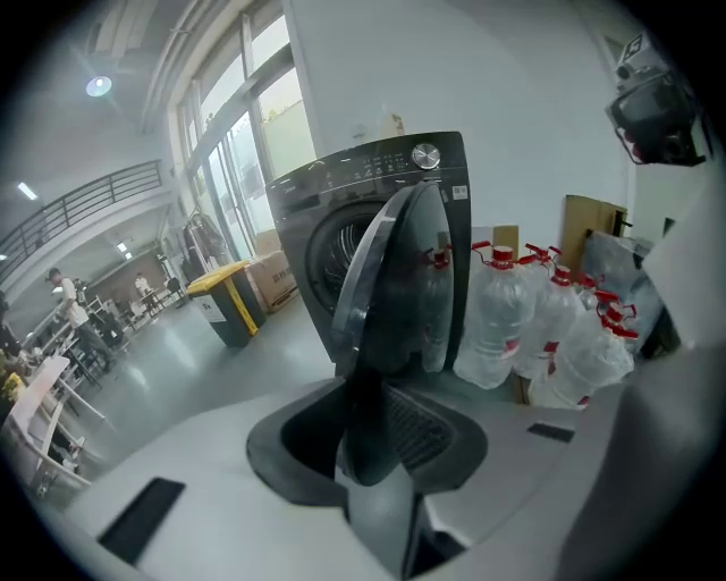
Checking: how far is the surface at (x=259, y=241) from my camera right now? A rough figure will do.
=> 67 inches
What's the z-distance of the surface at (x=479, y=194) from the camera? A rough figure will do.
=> 35 inches
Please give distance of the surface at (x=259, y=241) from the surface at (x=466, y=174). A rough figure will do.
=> 78 inches
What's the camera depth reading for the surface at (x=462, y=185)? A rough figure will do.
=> 14 inches
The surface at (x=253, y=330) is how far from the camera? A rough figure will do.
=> 50 inches
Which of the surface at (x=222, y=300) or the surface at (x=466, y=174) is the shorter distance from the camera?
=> the surface at (x=466, y=174)
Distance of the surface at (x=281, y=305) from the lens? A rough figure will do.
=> 61 inches
